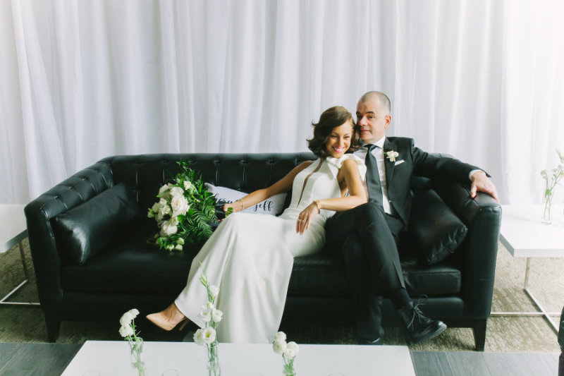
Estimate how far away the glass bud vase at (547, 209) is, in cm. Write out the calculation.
Opposite edges: (547, 195), (546, 224)
Real size ≈ 15.2 cm
Size in the image = sqrt((547 - 546)^2 + (224 - 195)^2) = 29 px
Focal length ≈ 470 px
Depth = focal length * real size / size in the image = 470 * 15.2 / 29 = 246.3 cm
